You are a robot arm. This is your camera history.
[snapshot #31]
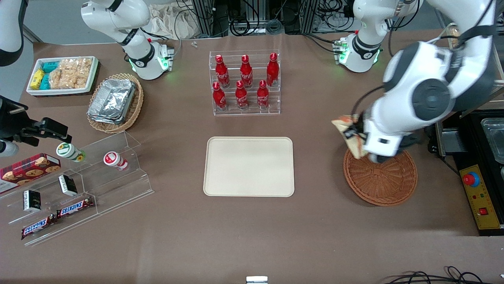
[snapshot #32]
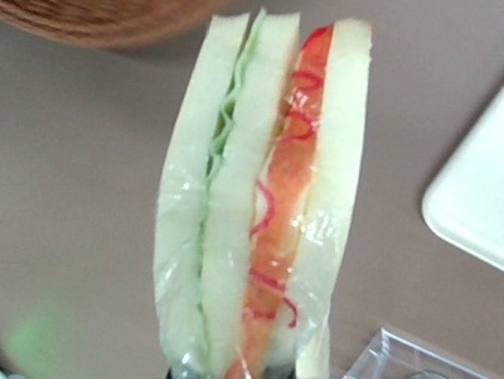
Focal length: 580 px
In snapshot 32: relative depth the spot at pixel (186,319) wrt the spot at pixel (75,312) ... -483 millimetres
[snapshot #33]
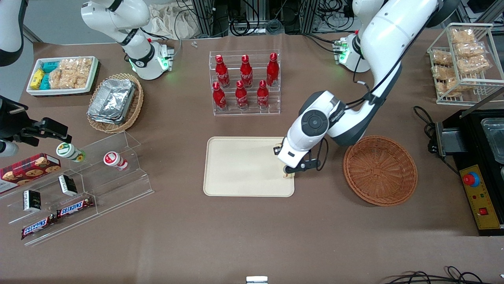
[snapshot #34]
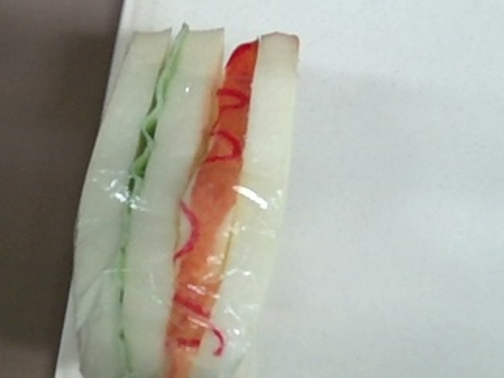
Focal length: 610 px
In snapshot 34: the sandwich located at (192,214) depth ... 150 millimetres
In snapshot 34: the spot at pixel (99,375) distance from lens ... 139 millimetres
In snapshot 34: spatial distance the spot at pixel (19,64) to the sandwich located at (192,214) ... 129 millimetres
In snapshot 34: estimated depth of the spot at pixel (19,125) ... 244 millimetres
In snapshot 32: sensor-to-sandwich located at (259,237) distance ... 142 millimetres
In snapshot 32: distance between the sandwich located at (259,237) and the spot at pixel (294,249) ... 9 millimetres
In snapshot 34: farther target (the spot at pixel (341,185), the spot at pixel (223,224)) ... The spot at pixel (341,185)
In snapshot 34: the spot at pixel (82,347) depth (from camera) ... 144 millimetres
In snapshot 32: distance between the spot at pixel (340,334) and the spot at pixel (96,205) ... 263 millimetres
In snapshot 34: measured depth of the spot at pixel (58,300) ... 269 millimetres
